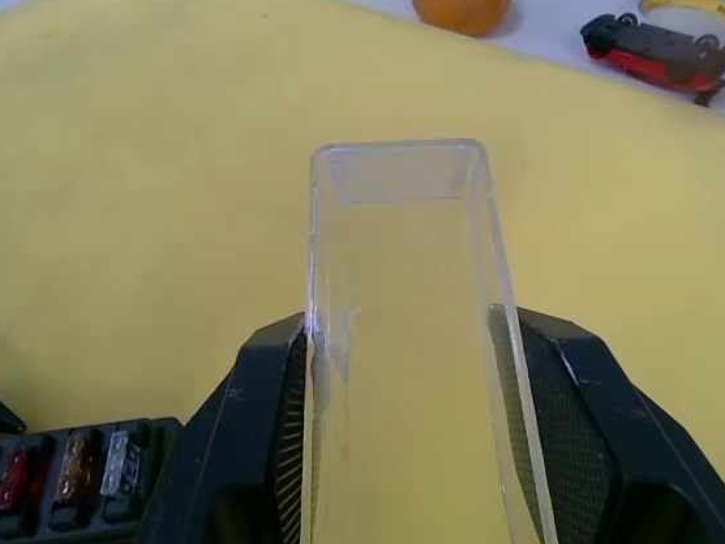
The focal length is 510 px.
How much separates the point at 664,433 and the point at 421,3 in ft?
1.494

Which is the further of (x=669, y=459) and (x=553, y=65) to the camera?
(x=553, y=65)

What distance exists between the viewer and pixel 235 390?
0.220 ft

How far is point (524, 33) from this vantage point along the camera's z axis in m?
0.430

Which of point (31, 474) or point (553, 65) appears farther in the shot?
point (553, 65)

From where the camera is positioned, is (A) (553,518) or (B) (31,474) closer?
(A) (553,518)

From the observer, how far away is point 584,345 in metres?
0.072

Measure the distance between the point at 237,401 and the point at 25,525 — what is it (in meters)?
0.126

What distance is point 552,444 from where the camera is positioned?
0.071m

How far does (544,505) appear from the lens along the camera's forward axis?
7.0 cm

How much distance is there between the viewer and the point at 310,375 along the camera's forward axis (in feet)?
0.271

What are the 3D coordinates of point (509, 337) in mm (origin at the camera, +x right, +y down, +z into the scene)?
(24, 11, 85)

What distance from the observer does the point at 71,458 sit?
0.154 meters

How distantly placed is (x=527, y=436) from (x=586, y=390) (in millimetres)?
14

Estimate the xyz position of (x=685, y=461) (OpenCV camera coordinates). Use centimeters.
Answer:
(3.7, 2.2, 5.9)

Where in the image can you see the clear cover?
(400, 232)

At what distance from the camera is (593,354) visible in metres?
0.071

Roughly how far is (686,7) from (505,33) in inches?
6.32
